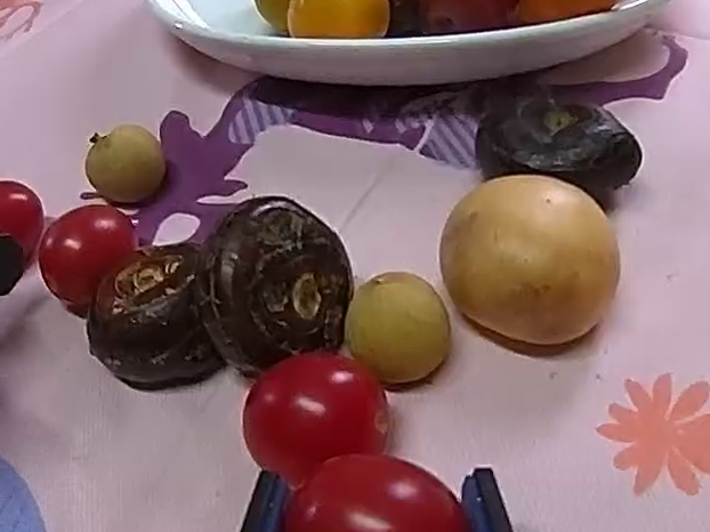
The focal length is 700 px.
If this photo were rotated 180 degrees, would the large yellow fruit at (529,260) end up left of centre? yes
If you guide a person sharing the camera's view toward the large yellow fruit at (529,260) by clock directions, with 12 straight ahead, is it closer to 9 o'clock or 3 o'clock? 3 o'clock
